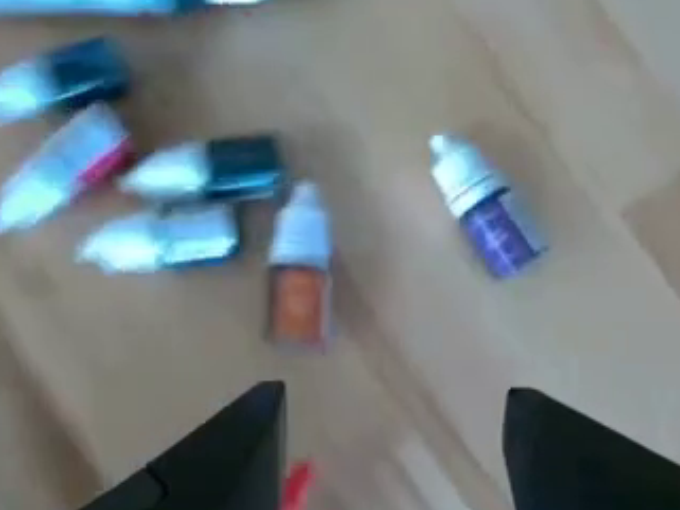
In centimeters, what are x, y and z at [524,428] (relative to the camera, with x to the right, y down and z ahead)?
(2.6, 2.5, 9.5)

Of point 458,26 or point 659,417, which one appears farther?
point 458,26

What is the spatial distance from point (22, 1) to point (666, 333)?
22.6 cm

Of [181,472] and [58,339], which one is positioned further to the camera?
[58,339]

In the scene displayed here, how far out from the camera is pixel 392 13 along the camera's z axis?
0.766ft

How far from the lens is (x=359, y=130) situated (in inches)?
8.92

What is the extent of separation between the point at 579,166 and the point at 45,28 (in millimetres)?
182

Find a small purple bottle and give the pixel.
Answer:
(488, 216)

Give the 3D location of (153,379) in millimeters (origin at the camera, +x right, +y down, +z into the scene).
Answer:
(-58, 39, 214)

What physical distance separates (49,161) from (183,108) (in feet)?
0.149

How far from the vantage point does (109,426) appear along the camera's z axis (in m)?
0.211

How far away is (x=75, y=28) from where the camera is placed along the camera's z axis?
233 mm

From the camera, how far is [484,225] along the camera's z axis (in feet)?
0.672

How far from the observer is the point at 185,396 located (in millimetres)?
213

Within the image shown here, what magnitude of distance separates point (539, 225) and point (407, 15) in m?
0.082

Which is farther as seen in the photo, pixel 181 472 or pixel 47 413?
pixel 47 413

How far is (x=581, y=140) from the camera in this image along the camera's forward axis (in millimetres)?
226

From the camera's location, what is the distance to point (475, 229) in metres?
0.207
